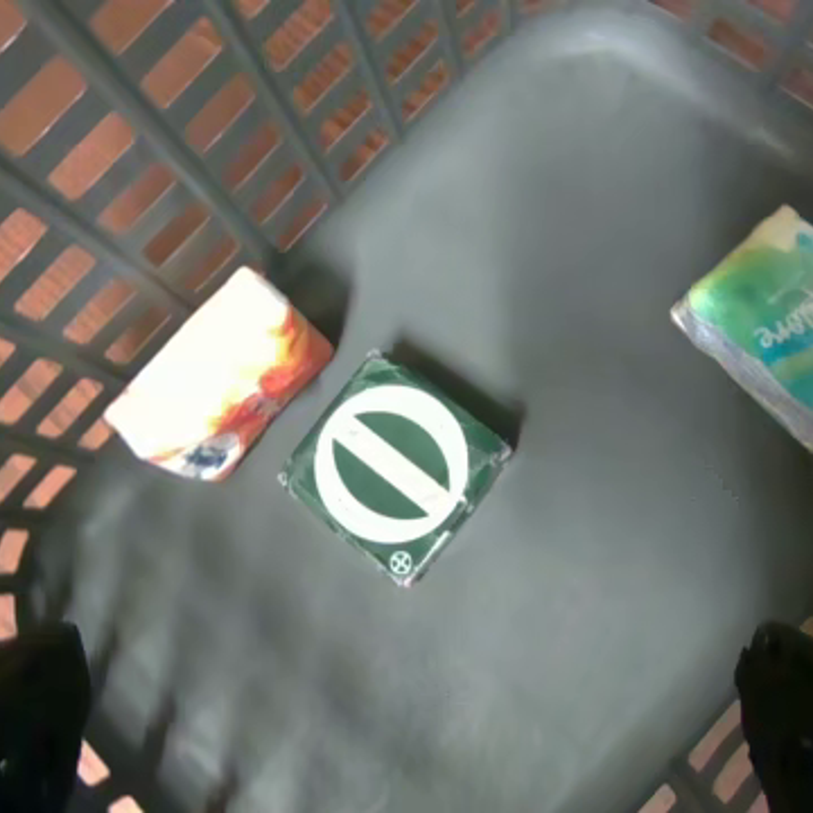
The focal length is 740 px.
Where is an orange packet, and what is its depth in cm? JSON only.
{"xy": [222, 371], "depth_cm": 25.1}
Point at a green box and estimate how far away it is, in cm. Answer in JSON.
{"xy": [396, 461], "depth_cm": 26.3}
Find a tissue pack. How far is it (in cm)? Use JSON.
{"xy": [809, 328], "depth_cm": 24.3}
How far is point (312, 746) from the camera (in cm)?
27.3
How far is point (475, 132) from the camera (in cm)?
30.6
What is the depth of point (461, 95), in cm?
30.4
